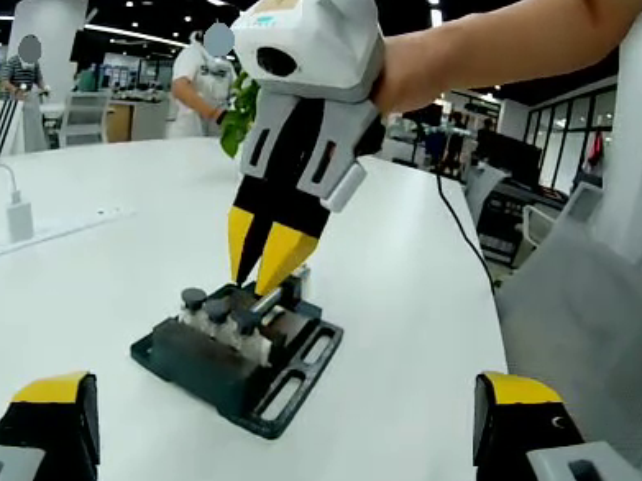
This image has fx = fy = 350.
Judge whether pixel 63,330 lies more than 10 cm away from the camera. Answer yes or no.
Yes
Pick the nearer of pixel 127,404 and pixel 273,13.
Should be pixel 273,13.
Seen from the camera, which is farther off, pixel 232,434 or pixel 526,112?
I'd go with pixel 526,112.
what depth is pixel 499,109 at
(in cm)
Roughly 578.2 cm from the viewpoint.
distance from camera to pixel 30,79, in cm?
It's roughly 258.3 cm from the lens.
